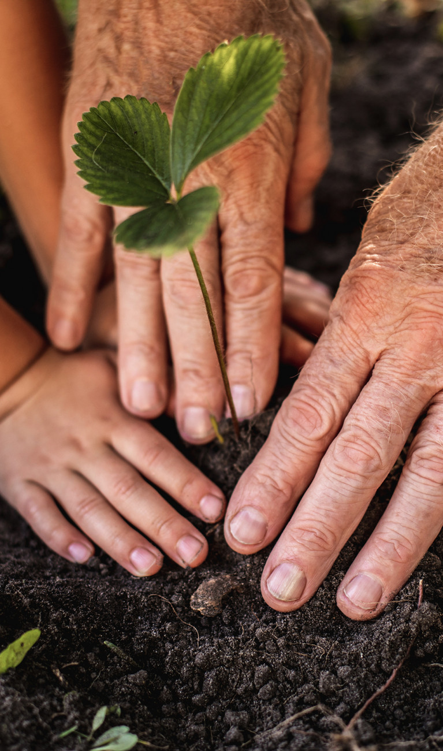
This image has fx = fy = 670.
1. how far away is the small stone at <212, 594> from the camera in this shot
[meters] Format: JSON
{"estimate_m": 0.243}
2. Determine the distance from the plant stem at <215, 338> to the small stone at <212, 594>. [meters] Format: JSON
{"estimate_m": 0.093}
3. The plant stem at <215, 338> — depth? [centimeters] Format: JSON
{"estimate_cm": 22.3}
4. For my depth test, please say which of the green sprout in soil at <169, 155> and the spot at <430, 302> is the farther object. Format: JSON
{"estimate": "spot at <430, 302>"}
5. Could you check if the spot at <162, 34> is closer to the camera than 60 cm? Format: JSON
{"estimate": true}
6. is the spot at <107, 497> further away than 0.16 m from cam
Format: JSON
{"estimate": true}
